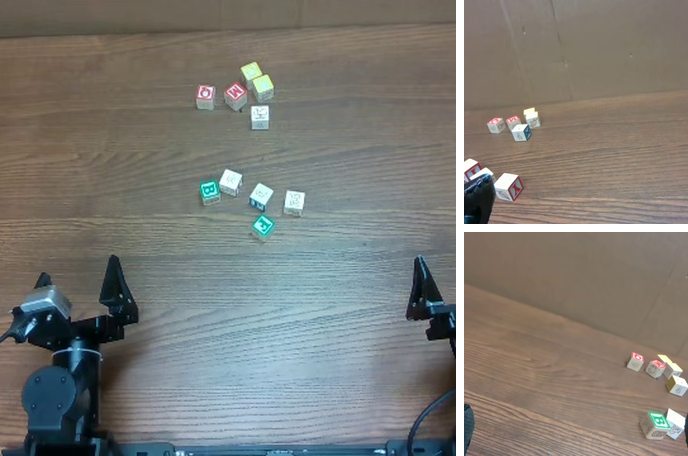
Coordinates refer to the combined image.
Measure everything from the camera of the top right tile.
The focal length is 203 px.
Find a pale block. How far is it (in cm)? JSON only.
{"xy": [508, 186], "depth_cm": 31.5}
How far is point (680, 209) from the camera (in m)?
0.265
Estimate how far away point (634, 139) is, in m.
0.416
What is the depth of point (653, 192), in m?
0.296
